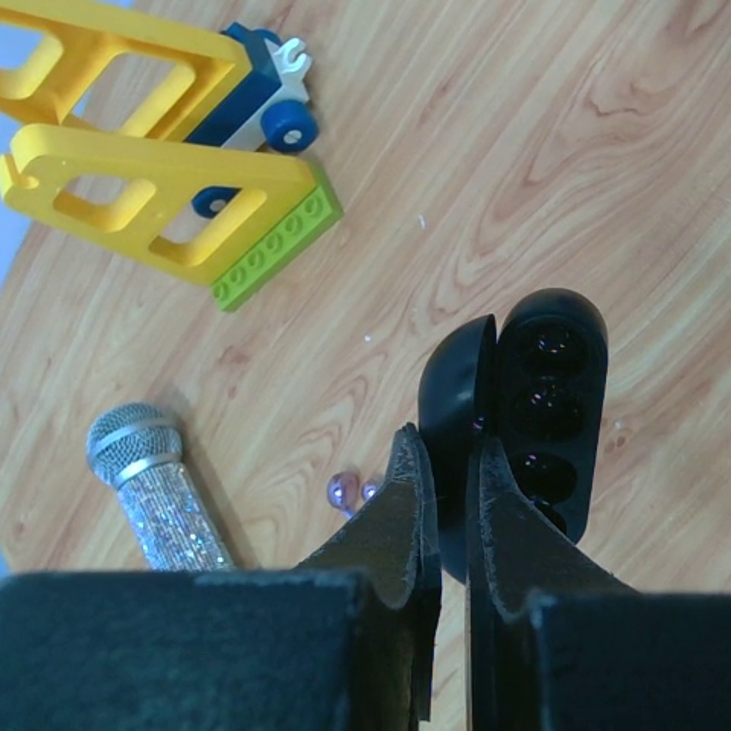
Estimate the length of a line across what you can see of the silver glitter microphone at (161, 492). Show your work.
Actual size ≈ 4.0 cm
Opposite edges: (122, 509), (192, 480)
Size in pixels = √((192 - 122)² + (509 - 480)²) = 76 px
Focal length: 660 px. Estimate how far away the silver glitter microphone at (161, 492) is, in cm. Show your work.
Distance from the camera = focal length × actual size / size in pixels = 660 × 4.0 / 76 = 34.7 cm
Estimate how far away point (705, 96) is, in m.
0.25
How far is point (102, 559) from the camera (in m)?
0.44
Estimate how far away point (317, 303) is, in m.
0.35
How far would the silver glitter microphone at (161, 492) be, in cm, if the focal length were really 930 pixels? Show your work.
Distance from the camera = focal length × actual size / size in pixels = 930 × 4.0 / 76 = 48.9 cm
